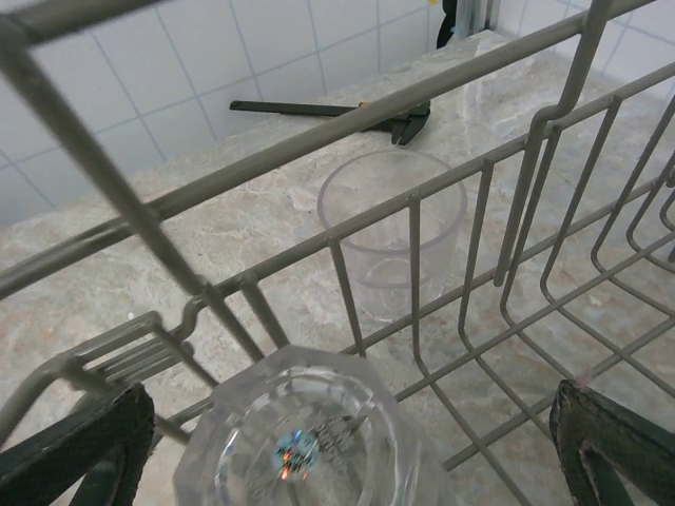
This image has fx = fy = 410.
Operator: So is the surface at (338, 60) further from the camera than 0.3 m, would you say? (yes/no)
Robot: Yes
